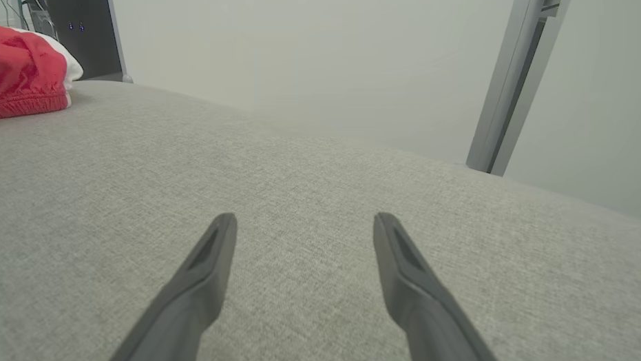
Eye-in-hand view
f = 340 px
depth reading for the point at <354, 56> - 61.0 cm.
the point at <539, 178> → the point at <396, 9> length - 33.7 cm.
spatial distance the point at <243, 275> to the point at <354, 56> - 54.8 cm.
the point at <396, 9> depth from viewpoint - 54.8 cm.
estimated depth of the point at <299, 28> - 64.3 cm.
nearer to lens (the point at <243, 275> / the point at <539, 178>) - The point at <243, 275>.
measured distance the point at <502, 48> to the point at <334, 176> - 41.4 cm.
the point at <334, 176> depth - 22.3 cm.
